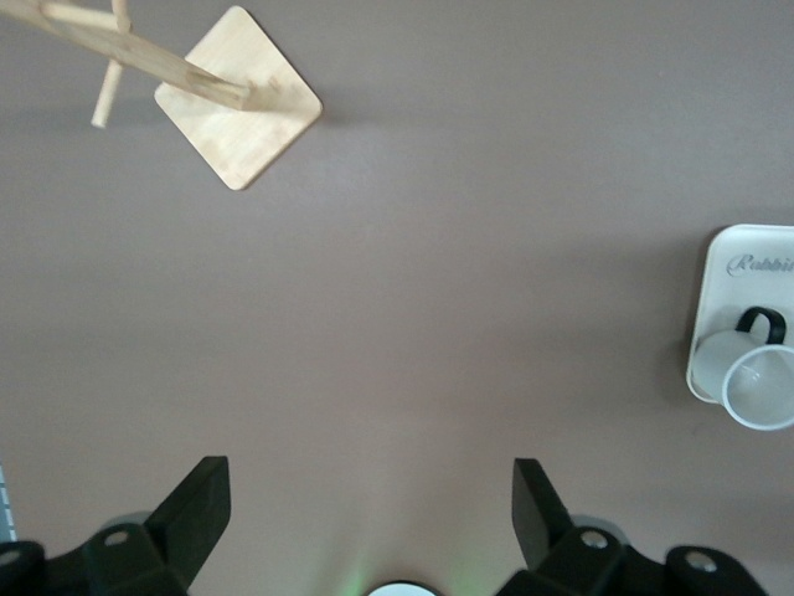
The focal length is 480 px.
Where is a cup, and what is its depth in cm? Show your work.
Pixel: (748, 378)
Endpoints: (743, 314), (743, 424)
Apparent size = 424 − 314 = 110 px
Physical size ≈ 13.0 cm
Depth = focal length × physical size / apparent size = 480 × 13.0 / 110 = 56.7 cm
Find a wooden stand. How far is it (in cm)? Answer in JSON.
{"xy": [249, 130], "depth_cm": 60.2}
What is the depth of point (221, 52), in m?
0.585
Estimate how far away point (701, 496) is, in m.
0.635
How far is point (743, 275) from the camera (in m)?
0.572
